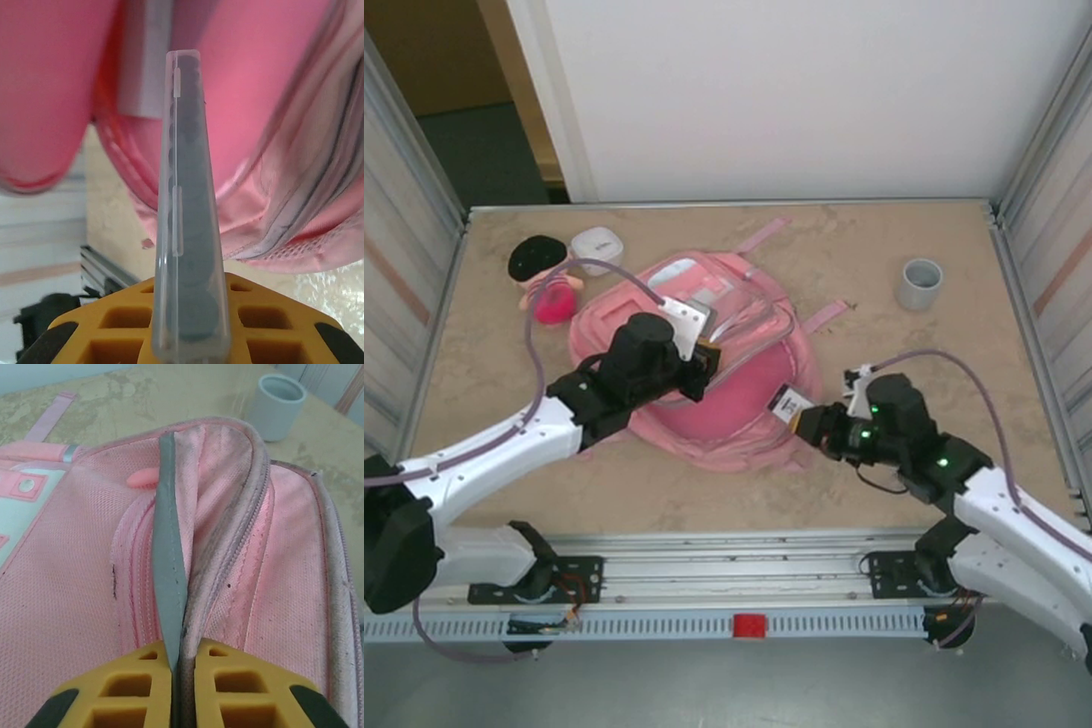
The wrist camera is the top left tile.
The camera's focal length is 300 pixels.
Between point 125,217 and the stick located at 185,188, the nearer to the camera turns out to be the stick located at 185,188.
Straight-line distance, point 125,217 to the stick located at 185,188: 459 mm.
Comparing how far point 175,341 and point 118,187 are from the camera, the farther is point 118,187.
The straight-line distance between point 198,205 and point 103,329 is 33 mm.
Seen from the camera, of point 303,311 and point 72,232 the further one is point 72,232.
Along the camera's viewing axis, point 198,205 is 64 mm out.
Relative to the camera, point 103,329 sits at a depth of 62 mm.
